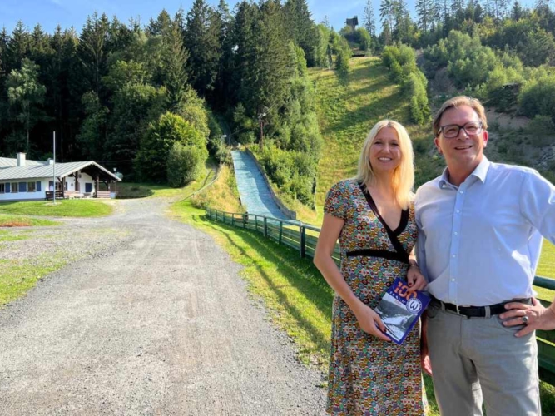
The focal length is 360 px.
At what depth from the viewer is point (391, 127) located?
2286 millimetres

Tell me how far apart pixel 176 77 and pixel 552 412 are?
2040 inches

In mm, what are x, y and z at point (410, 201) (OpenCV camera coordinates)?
(839, -40, 2339)

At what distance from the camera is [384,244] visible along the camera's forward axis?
7.03 feet

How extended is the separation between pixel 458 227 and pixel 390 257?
0.39 meters

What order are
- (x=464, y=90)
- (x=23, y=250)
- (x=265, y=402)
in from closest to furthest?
1. (x=265, y=402)
2. (x=23, y=250)
3. (x=464, y=90)

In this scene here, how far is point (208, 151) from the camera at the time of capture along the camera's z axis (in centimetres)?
4615

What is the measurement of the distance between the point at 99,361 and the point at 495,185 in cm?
417

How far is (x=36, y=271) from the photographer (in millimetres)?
8339

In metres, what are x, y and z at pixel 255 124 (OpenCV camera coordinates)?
(-3.33, -12.26, 53.31)

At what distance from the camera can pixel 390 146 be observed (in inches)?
88.8

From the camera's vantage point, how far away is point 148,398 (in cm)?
331

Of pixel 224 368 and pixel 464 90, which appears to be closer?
pixel 224 368

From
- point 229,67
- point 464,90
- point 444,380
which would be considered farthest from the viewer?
point 464,90

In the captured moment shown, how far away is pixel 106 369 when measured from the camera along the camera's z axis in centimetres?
382

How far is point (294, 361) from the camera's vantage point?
4070 mm

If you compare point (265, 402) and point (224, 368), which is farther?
point (224, 368)

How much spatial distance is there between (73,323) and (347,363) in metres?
4.56

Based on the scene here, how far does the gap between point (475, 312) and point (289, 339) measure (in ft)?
10.2

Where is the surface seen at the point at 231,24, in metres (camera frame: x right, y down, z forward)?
(-8.52, -33.98, 67.21)

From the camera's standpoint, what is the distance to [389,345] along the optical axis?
2.14 metres

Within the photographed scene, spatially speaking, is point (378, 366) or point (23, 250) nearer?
point (378, 366)

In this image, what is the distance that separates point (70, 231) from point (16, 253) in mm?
6295
